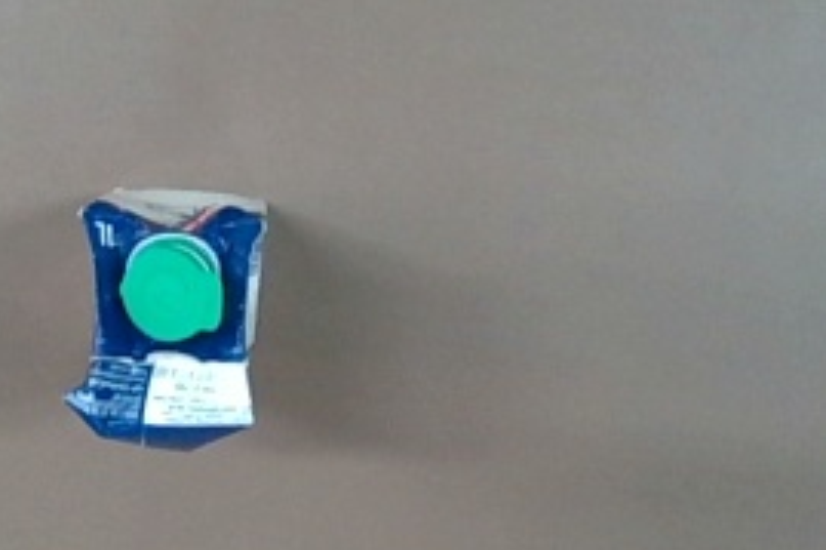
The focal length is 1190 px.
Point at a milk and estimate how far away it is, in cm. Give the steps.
Position in the image: (161, 311)
Edges: (96, 314), (255, 324)
Size in the image = √((255 - 96)² + (324 - 314)²) = 159 px
True size ≈ 5.2 cm
Distance = focal length · true size / size in the image = 1190 · 5.2 / 159 = 38.9 cm
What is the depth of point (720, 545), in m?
0.591
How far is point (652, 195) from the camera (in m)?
0.572
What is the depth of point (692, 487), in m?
0.588
